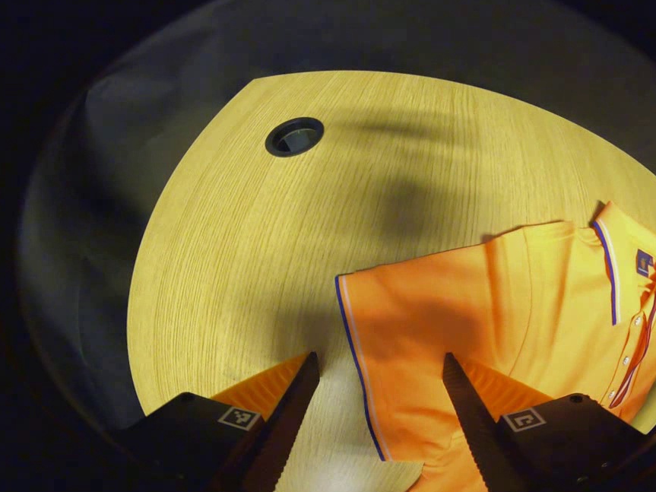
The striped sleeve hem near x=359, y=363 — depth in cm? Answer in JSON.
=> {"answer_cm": 15.4}
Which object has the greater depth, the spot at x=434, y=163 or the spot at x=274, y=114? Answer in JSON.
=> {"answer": "spot at x=274, y=114"}
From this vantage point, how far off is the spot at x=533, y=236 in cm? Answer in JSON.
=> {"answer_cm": 14.3}
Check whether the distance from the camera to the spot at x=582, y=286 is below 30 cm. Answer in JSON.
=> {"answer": true}
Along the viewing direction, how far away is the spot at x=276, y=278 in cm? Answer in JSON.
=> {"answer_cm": 18.6}
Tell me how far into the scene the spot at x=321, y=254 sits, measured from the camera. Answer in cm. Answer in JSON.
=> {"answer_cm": 18.2}
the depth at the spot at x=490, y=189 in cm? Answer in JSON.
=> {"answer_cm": 16.3}
